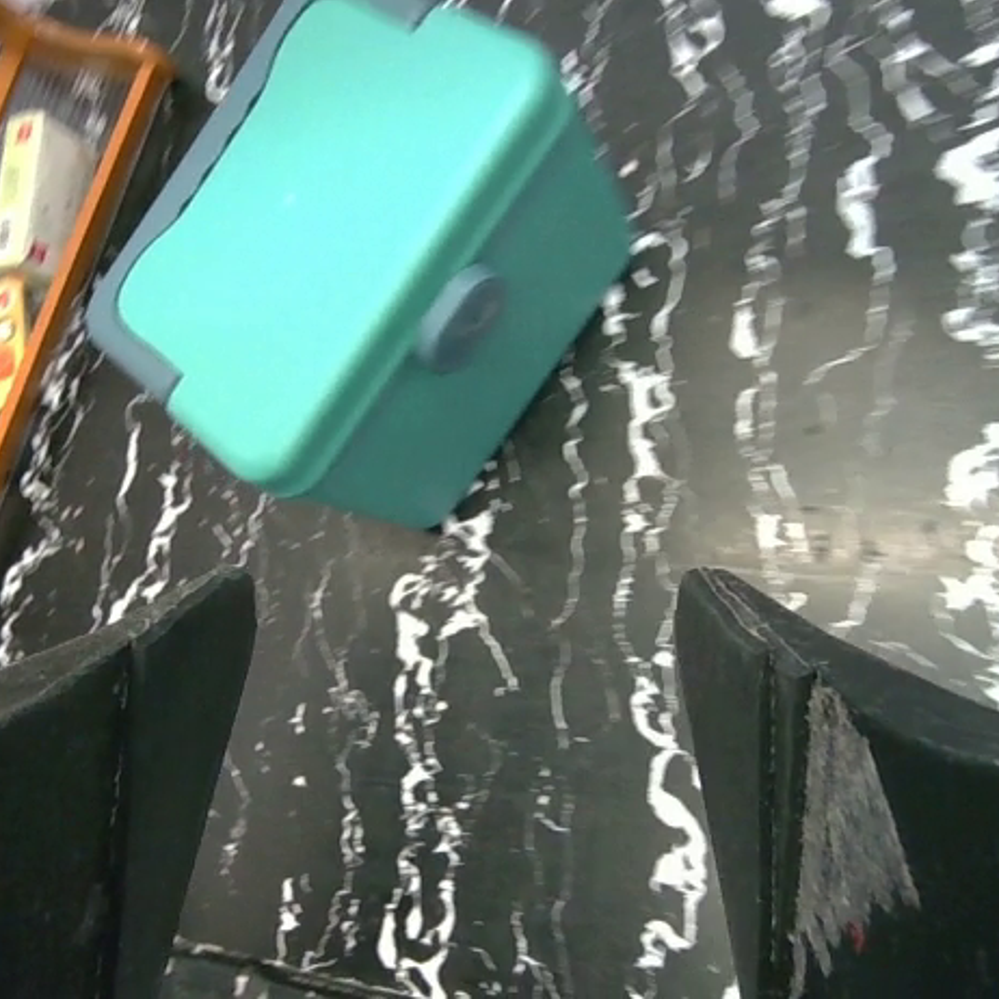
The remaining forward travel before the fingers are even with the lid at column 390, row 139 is 244 mm.
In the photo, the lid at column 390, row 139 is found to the left of the gripper.
